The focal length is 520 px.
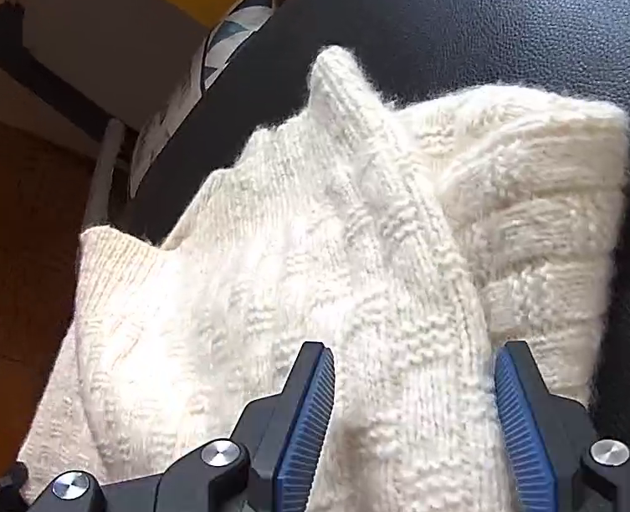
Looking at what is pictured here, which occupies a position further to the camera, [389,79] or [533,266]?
[389,79]

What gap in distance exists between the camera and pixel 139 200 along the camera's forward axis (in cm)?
59.5

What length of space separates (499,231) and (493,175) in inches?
0.58

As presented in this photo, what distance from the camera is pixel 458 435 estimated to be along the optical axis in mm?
107

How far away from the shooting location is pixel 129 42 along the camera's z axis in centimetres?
100.6

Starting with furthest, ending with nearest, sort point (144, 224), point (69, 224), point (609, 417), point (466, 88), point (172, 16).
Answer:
point (69, 224)
point (172, 16)
point (144, 224)
point (466, 88)
point (609, 417)

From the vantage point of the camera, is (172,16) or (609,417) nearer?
(609,417)

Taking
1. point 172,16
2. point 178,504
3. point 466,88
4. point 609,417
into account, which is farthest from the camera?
point 172,16

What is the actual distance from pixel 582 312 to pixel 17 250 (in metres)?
1.619

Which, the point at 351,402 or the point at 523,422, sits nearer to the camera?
the point at 523,422

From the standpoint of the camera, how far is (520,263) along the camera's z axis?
12.1 centimetres

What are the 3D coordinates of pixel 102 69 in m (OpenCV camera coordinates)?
(-0.511, -0.412, 1.074)

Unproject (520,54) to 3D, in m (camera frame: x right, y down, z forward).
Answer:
(0.076, -0.076, 0.173)

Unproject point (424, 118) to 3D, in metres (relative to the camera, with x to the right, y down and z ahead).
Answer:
(0.034, -0.044, 0.158)

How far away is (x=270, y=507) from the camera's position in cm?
7.5

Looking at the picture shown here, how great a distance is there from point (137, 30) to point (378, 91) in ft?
3.060

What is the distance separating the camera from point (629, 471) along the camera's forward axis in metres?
0.065

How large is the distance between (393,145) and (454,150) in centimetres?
2.1

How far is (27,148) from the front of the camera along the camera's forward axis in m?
1.551

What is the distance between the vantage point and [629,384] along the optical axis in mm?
112

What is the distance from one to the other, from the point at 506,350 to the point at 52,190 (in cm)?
174.9

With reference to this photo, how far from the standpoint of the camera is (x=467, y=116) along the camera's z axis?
143 mm

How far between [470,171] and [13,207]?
1662mm
